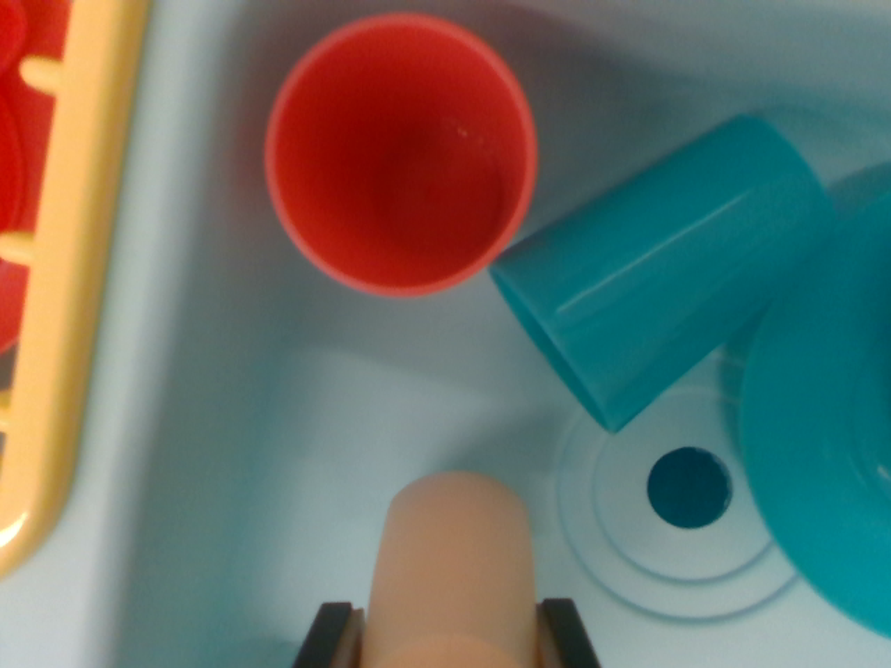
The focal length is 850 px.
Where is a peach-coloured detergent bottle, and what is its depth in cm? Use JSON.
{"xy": [453, 571], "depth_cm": 13.7}
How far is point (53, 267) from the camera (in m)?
0.121
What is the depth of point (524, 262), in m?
0.159
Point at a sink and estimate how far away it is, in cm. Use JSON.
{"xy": [251, 459], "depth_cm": 18.0}
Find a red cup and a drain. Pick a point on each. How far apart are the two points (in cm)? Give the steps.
Red cup: pixel (401, 150), depth ≈ 17.8 cm
Drain: pixel (689, 487), depth ≈ 19.0 cm
Offset in the image plane ≈ 9.6 cm
Depth offset = 19.0 − 17.8 = 1.2 cm
Total distance = √(offset in the image plane² + depth offset²) = √(9.6² + 1.2²) = 9.7 cm
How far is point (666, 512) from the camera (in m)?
0.190
